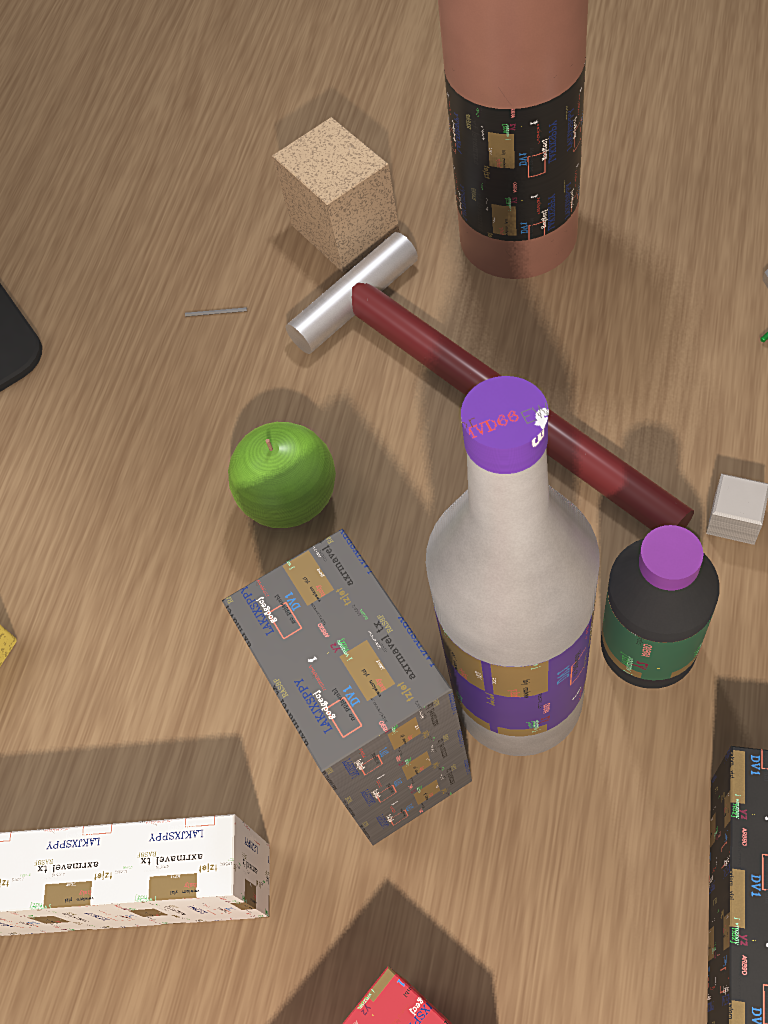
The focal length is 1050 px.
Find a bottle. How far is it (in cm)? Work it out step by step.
Location: (513, 579)
Opposite edges: (429, 584), (598, 548)
Size in pixels = √((598 - 429)² + (584 - 548)²) = 173 px
Real size ≈ 7.4 cm
Depth = focal length × real size / size in pixels = 1050 × 7.4 / 173 = 44.9 cm
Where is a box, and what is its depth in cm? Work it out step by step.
Location: (355, 684)
Opposite edges: (294, 724), (423, 647)
Size in pixels = √((423 - 294)² + (724 - 647)²) = 150 px
Real size ≈ 6.7 cm
Depth = focal length × real size / size in pixels = 1050 × 6.7 / 150 = 46.9 cm
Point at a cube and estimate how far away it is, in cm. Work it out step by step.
Location: (738, 509)
Opposite edges: (731, 539), (745, 479)
Size in pixels = √((745 - 731)² + (539 - 479)²) = 62 px
Real size ≈ 3.8 cm
Depth = focal length × real size / size in pixels = 1050 × 3.8 / 62 = 64.4 cm
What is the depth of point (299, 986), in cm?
56.4
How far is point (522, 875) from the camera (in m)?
0.58
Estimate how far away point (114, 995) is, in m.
0.57
